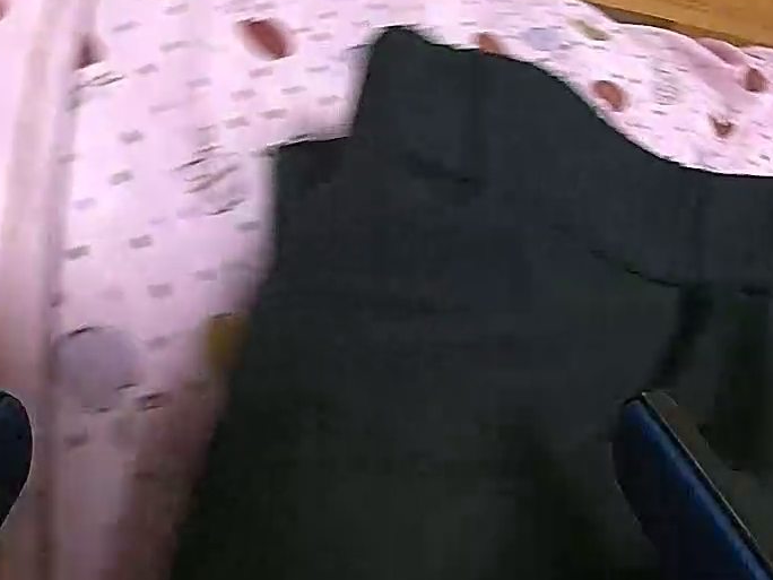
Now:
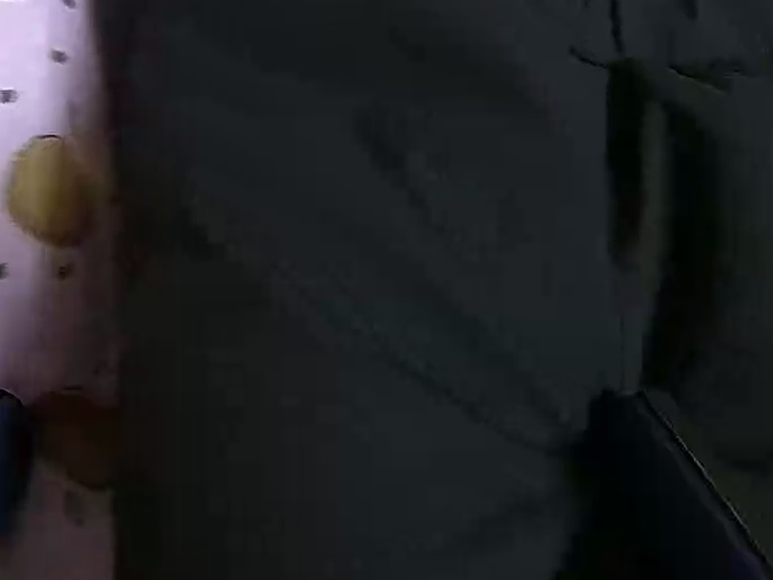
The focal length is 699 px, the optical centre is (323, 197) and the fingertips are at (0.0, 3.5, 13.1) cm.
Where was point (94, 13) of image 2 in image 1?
[271, 233]
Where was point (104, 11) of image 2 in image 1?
[276, 233]
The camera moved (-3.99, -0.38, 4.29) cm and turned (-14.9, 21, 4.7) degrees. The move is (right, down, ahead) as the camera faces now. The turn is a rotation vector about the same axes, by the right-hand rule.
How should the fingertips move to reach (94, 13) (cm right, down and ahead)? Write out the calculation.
Match in image 1: (271, 233)
Lens distortion: too large to triangulate
Depth by eye ≈ 12.2 cm
Right of the camera ≈ -4.3 cm
Down from the camera ≈ -3.4 cm
From the fingertips = (right, down, depth) - fingertips = (-4.3, -3.4, 12.2) - (0.0, 3.5, 13.1) = (-4.3, -6.9, -0.9) cm
Would the fingertips close on that exact spot? no
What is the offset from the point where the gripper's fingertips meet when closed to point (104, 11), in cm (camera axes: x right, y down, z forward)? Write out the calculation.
Match in image 1: (276, 233)
Lens distortion: too large to triangulate
Depth by eye ≈ 12.2 cm
Right of the camera ≈ -4.1 cm
Down from the camera ≈ -3.5 cm
From the fingertips = (right, down, depth) - fingertips = (-4.1, -3.5, 12.2) - (0.0, 3.5, 13.1) = (-4.1, -7.0, -0.9) cm
Would the fingertips close on that exact spot? no
